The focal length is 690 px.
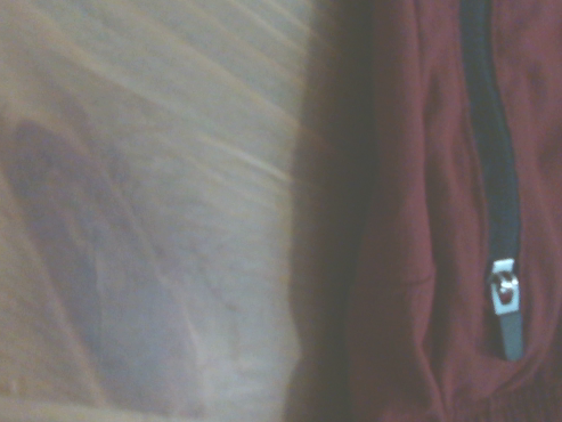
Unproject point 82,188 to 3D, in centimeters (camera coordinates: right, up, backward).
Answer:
(-2.9, 0.3, -10.0)

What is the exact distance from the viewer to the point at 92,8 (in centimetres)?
9.9

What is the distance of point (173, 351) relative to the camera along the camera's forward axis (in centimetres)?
11.5

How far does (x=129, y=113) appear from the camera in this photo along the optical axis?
105 mm

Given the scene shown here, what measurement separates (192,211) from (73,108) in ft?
0.087

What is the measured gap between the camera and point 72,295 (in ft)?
0.331

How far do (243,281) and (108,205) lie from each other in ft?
0.102

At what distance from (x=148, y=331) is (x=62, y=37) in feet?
0.154

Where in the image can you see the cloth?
[413, 221]

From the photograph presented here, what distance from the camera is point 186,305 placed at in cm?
11.6

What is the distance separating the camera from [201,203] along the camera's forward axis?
0.116 metres

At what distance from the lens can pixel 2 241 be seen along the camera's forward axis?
0.093 meters

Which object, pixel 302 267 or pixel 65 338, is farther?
pixel 302 267

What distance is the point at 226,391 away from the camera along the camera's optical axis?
0.406 feet

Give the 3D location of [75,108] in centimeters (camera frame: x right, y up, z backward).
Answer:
(-2.9, 1.5, -9.9)

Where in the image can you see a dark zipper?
[490,144]

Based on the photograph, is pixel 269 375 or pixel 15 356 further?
pixel 269 375
